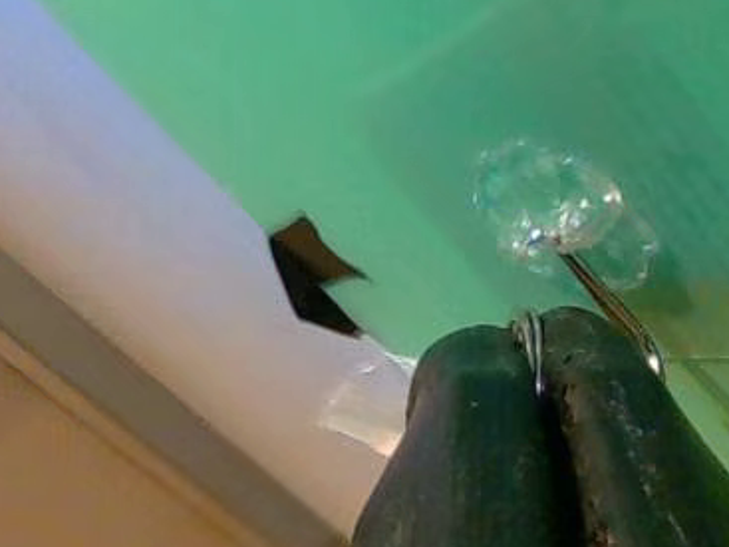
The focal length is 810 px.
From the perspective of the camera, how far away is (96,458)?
3.306 feet

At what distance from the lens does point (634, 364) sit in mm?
81

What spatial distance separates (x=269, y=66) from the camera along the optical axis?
125 mm

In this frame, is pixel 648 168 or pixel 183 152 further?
pixel 183 152

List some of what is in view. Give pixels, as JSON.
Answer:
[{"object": "clear plastic stick-on hook", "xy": [555, 203]}, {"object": "thin silver key ring", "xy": [529, 337]}]

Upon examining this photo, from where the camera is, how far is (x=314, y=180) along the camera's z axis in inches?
5.86

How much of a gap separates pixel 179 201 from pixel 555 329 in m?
0.155

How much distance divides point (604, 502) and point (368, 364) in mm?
164

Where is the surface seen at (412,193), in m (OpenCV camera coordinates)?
(0.008, -0.012, 0.124)

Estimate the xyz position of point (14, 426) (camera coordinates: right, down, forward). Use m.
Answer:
(-0.402, 0.178, 0.987)

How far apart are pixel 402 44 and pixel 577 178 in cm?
2.7

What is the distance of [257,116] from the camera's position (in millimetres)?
144

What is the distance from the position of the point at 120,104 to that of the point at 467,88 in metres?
0.122

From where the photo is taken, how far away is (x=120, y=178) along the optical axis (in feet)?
0.817

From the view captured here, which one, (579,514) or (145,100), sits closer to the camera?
(579,514)

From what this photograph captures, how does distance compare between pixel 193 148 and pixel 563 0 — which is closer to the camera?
pixel 563 0

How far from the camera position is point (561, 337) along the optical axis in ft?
0.294

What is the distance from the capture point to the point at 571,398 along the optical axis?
3.05 inches
